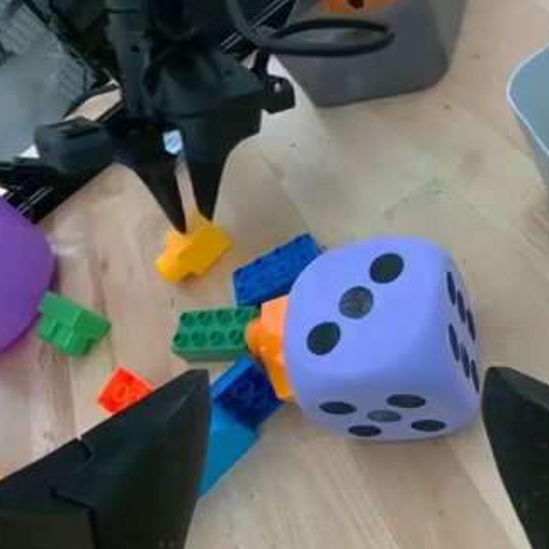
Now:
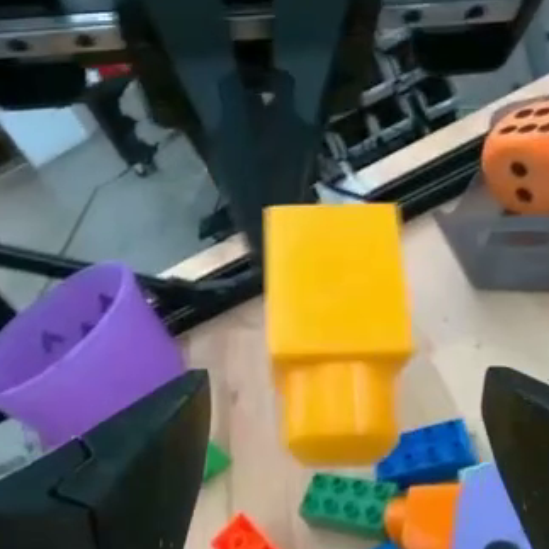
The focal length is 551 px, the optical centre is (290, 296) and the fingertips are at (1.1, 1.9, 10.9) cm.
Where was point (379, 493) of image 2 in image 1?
[240, 317]
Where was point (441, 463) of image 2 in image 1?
[290, 277]
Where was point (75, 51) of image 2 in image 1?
out of view
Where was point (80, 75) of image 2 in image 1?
out of view
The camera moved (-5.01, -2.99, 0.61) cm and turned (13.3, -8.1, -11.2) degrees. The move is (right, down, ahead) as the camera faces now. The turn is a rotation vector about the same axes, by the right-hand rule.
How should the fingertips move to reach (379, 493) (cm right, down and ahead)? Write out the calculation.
Same point in image 1: (240, 317)
Lens distortion: small
Without the rotation = (240, 317) rotated by (-13.3, 8.1, 11.2) degrees = (301, 445)
Shift in x = 301 - 379 = -78 px
Pixels from centre = 301 - 290 = 11 px
Depth = (focal length · move right - pixels from centre · move ahead) / shift = (551 · (-5.01) - 11 · 0.61) / (-78) = (-2760.51 - 6.71) / (-78) = -2767.22 / (-78) = 35.5 cm
Right of the camera = (x - centre x) · depth / focal length = (379 - 290) · 35.5 / 551 = 5.7 cm
Down from the camera = (y - centre y) · depth / focal length = (493 - 296) · 35.5 / 551 = 12.7 cm
From the fingertips = (right, down, depth) - fingertips = (5.7, 12.7, 35.5) - (1.1, 1.9, 10.9) = (4.6, 10.8, 24.6) cm
Between the fingers? no
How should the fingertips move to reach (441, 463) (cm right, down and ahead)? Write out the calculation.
Same point in image 1: (290, 277)
Lens distortion: small
Without the rotation = (290, 277) rotated by (-13.3, 8.1, 11.2) degrees = (360, 414)
Shift in x = 360 - 441 = -81 px
Pixels from centre = 360 - 290 = 70 px
Depth = (focal length · move right - pixels from centre · move ahead) / shift = (551 · (-5.01) - 70 · 0.61) / (-81) = (-2760.51 - 42.7) / (-81) = -2803.21 / (-81) = 34.6 cm
Right of the camera = (x - centre x) · depth / focal length = (441 - 290) · 34.6 / 551 = 9.5 cm
Down from the camera = (y - centre y) · depth / focal length = (463 - 296) · 34.6 / 551 = 10.5 cm
From the fingertips = (right, down, depth) - fingertips = (9.5, 10.5, 34.6) - (1.1, 1.9, 10.9) = (8.4, 8.6, 23.7) cm
Between the fingers? no
